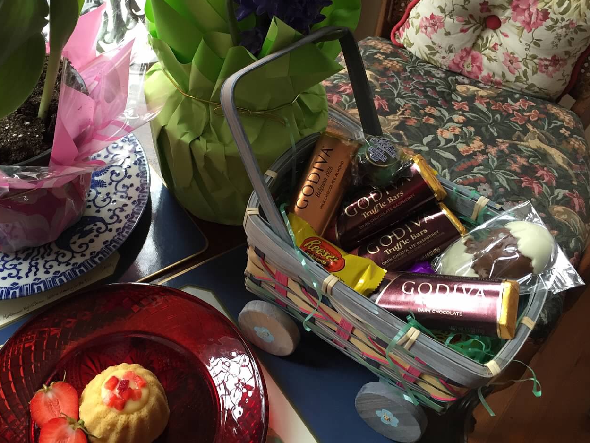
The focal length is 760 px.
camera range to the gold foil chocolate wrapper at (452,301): 52.1 cm
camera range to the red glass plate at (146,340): 61.2 cm
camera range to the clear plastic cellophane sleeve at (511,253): 55.5 cm
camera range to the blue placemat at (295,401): 59.8 cm
